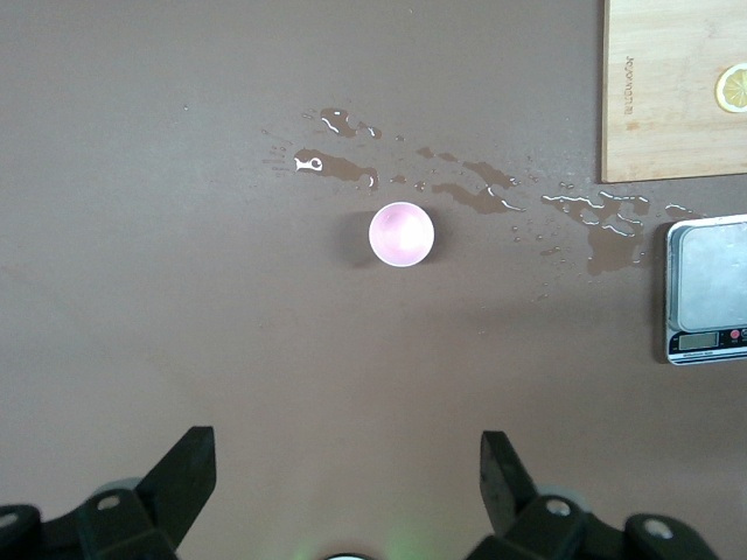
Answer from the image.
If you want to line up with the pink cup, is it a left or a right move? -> right
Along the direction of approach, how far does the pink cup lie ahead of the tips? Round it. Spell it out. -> forty-two centimetres
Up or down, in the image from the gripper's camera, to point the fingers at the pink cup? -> up
